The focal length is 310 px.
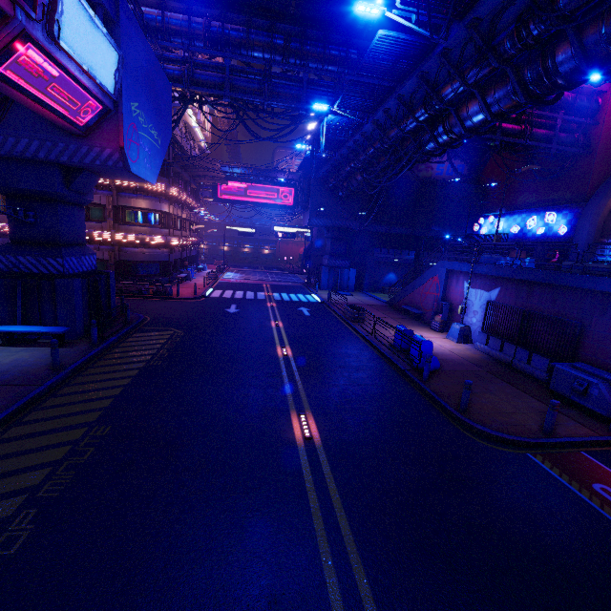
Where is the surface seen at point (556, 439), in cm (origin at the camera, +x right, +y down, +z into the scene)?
(725, 388, 884)

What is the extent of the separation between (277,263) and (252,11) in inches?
2257

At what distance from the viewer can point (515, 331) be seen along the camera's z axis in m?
14.9

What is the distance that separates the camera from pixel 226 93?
19672mm

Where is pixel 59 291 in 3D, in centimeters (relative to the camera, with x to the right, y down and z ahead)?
(-1050, -59, 1305)

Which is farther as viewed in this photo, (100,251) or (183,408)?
(100,251)

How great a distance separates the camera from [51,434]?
760 cm

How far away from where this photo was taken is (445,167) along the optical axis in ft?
121

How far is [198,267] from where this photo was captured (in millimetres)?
42688

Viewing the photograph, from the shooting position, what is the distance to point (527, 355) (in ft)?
46.0

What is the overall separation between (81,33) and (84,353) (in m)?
10.5

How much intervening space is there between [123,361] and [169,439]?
5.96m

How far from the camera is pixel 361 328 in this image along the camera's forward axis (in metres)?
19.5

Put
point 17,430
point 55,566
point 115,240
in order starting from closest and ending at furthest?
1. point 55,566
2. point 17,430
3. point 115,240

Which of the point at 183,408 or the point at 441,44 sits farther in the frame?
the point at 441,44

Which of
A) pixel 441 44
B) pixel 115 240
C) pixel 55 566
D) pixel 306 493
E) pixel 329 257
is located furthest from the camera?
pixel 329 257

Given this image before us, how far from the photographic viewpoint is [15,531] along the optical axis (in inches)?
203

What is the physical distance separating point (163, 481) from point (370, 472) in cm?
461

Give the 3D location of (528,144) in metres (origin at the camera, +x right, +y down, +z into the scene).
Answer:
(17.41, -12.56, 23.86)

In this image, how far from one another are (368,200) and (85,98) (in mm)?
29247

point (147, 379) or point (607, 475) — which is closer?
point (607, 475)

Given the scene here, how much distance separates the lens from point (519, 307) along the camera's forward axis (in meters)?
14.6

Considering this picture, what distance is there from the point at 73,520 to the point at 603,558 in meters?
9.56
